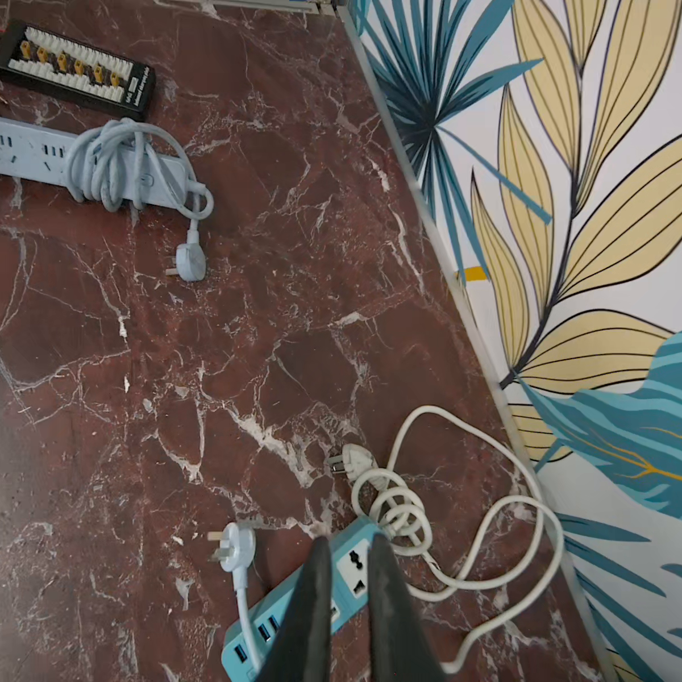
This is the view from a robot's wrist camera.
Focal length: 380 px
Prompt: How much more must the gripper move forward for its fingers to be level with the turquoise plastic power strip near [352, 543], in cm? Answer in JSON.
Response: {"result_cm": 16.7}

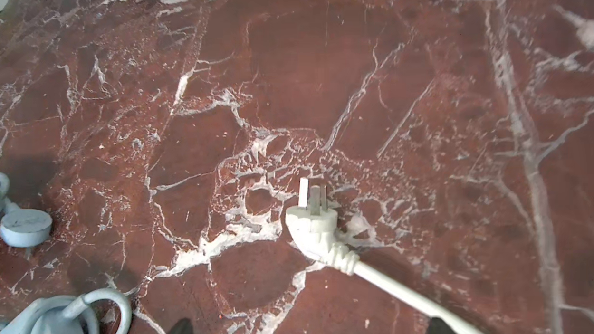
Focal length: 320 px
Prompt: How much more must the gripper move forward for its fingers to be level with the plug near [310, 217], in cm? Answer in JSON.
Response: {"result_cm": 10.5}

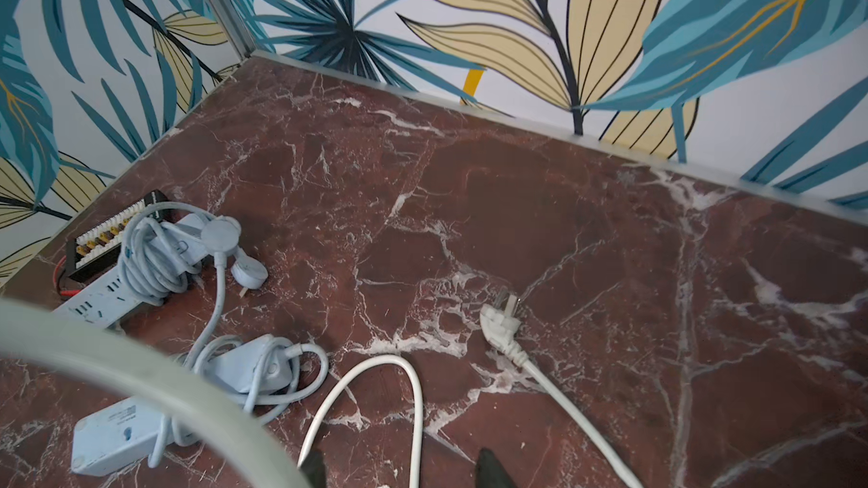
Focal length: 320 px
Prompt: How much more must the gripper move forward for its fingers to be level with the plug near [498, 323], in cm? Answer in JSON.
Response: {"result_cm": 16.9}

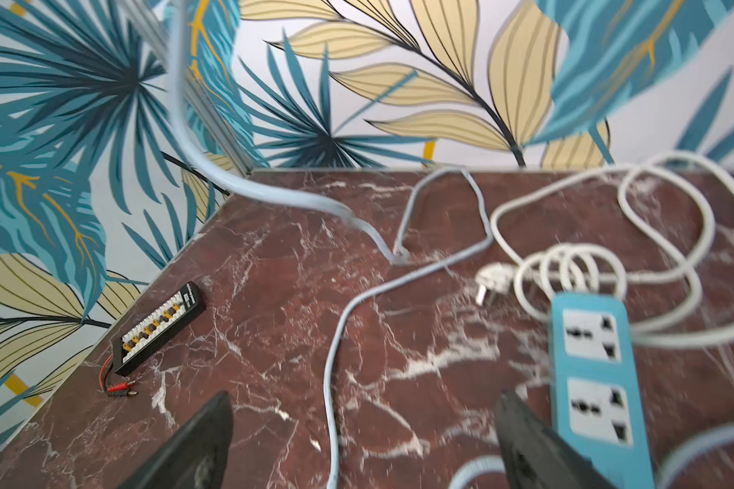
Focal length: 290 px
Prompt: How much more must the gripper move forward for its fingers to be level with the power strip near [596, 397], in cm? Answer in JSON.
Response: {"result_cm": 7.9}

